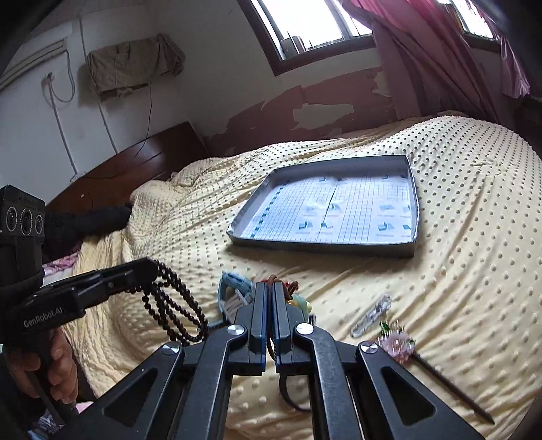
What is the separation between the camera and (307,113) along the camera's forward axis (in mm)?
1070

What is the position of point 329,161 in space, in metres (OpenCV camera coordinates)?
(0.144, -0.175, 0.452)

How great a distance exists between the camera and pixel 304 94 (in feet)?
3.27

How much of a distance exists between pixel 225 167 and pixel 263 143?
0.62 m

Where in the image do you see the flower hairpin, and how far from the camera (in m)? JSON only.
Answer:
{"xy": [400, 342], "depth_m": 0.146}

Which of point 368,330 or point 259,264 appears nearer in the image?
point 368,330

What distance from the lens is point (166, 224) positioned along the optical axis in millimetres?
594

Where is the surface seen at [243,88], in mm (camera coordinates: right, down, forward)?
(-162, -983, 1136)

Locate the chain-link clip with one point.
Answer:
(371, 315)

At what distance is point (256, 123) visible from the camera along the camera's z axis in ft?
4.21

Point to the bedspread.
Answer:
(474, 210)

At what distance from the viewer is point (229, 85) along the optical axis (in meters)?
1.15

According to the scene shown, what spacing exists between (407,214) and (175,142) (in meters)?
1.60

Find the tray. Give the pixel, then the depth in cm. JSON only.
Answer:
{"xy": [325, 249], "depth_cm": 29.6}

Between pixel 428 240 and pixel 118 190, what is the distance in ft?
4.88

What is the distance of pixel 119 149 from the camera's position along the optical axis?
3.598 feet

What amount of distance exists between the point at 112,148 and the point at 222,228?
4.175ft

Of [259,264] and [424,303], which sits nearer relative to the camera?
[424,303]

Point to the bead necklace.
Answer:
[173, 305]

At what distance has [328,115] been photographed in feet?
3.33

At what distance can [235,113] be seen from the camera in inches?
51.13

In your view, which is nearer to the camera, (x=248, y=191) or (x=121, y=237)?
(x=248, y=191)
